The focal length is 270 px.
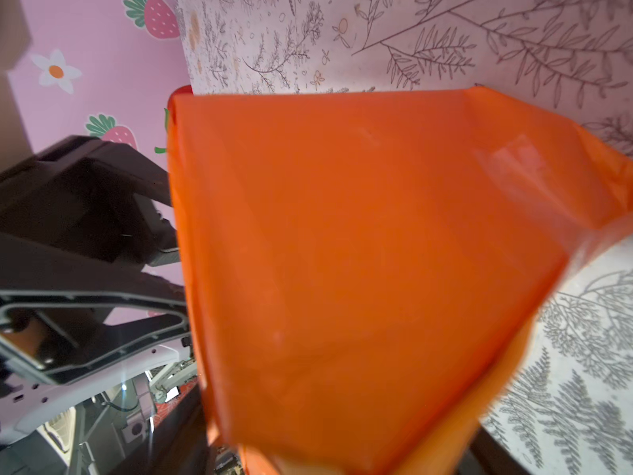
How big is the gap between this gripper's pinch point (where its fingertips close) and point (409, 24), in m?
0.17

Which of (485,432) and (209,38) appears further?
(209,38)

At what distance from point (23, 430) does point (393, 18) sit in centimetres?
52.0

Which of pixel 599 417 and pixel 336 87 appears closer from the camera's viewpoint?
pixel 599 417

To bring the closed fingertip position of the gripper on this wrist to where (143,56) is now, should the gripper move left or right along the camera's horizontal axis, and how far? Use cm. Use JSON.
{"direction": "left", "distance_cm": 34.8}

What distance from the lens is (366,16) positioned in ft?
0.53

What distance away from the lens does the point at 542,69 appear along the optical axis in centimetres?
10.4

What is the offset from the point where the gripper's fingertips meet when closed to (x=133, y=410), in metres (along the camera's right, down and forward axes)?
(-0.496, 0.386, 0.634)

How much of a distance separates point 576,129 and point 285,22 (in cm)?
22.6

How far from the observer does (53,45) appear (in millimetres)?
458

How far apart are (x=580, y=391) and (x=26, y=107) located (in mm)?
770

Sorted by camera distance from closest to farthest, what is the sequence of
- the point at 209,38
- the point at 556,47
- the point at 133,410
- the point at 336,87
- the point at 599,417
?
the point at 556,47 < the point at 599,417 < the point at 336,87 < the point at 209,38 < the point at 133,410

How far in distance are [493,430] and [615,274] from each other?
0.13m

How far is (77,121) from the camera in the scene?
1.663 feet

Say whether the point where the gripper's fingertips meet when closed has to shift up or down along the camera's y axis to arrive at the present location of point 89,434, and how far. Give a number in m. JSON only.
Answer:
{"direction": "down", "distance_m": 0.327}

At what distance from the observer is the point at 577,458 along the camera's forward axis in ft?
0.45

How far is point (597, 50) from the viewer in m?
0.09

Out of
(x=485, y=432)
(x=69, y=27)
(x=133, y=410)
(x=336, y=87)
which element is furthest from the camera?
(x=133, y=410)

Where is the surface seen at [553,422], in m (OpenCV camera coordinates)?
(0.127, 0.092, 0.143)

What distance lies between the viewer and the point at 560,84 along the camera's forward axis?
4.01 inches

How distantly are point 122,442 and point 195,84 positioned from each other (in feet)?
2.68

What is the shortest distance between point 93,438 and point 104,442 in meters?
0.05

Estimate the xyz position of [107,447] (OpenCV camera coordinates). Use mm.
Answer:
(-463, 434, 600)

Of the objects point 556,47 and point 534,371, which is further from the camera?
point 534,371

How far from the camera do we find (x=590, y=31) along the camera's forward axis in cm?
9.1

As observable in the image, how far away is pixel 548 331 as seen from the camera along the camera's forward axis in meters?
0.13

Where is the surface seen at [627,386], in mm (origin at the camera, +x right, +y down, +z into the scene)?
(132, 59, 113)
